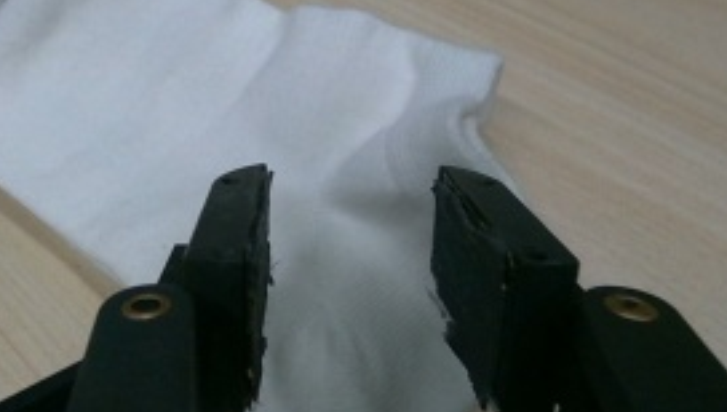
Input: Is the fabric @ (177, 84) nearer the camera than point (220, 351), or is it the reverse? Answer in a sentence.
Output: Of the fabric @ (177, 84) and point (220, 351), the shallower in depth is point (220, 351).
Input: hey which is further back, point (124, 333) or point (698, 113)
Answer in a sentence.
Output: Between point (124, 333) and point (698, 113), the greater distance from the camera belongs to point (698, 113).
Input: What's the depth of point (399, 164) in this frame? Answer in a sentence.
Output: Point (399, 164) sits 10.2 cm from the camera.
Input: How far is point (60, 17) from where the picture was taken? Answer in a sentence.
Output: Point (60, 17) is at a depth of 13.8 cm.
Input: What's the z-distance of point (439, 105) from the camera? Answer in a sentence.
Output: The estimated depth of point (439, 105) from the camera is 10.7 cm.
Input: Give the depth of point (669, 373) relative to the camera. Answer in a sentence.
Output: The z-distance from the camera to point (669, 373) is 6.0 cm.
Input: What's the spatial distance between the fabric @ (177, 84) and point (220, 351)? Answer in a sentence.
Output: As the crow flies, the fabric @ (177, 84) to point (220, 351) is 8.2 cm.
